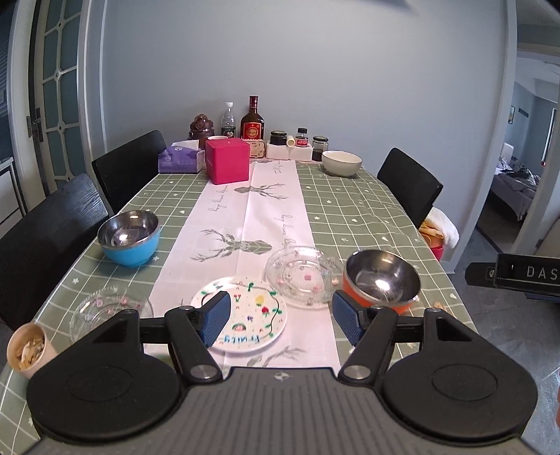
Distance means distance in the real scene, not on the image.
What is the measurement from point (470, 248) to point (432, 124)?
5.075 ft

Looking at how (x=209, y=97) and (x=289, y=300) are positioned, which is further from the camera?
(x=209, y=97)

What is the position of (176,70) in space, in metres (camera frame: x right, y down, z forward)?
(-0.445, -0.700, 0.896)

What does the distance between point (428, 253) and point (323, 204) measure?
0.311m

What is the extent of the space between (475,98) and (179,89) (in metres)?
1.433

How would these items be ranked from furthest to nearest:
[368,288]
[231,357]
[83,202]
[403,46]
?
[403,46]
[83,202]
[368,288]
[231,357]

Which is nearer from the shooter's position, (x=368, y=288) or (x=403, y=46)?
(x=368, y=288)

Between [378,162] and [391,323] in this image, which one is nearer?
[391,323]

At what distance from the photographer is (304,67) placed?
0.912 metres

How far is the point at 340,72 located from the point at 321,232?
0.764 meters

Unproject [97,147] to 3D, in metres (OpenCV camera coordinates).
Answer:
(-0.947, -0.448, 1.053)

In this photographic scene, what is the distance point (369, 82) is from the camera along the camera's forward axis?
939 millimetres

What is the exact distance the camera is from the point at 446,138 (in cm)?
105.6

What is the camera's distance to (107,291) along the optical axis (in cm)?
36.6

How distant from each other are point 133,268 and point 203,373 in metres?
0.460

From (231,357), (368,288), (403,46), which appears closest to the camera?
(231,357)

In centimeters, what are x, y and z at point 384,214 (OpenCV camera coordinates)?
(29.2, -5.6, 69.4)

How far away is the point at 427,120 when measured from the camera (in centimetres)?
101.6

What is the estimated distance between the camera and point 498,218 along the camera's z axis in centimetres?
250.0

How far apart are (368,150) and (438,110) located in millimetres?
429

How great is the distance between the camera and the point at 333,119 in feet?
3.392

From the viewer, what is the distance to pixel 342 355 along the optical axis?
33.0cm

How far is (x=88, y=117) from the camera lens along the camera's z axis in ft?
3.131
